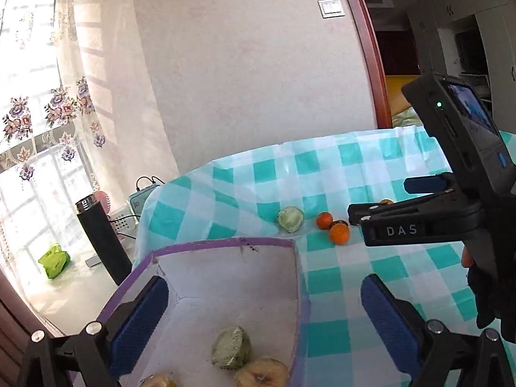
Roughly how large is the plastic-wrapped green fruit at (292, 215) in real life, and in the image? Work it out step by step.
Physical span ≈ 5.7 cm
Endpoints: (282, 227), (299, 209)
Span in the image = sqrt((299 - 282)^2 + (227 - 209)^2) = 25 px
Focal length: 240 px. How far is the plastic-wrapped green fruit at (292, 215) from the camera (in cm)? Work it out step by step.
Depth = focal length * physical span / span in the image = 240 * 5.7 / 25 = 54.7 cm
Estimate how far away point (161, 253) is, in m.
0.356
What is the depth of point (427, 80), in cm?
9.9
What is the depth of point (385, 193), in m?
0.512
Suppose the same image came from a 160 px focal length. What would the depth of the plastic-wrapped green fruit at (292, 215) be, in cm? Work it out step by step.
Depth = focal length * physical span / span in the image = 160 * 5.7 / 25 = 36.5 cm
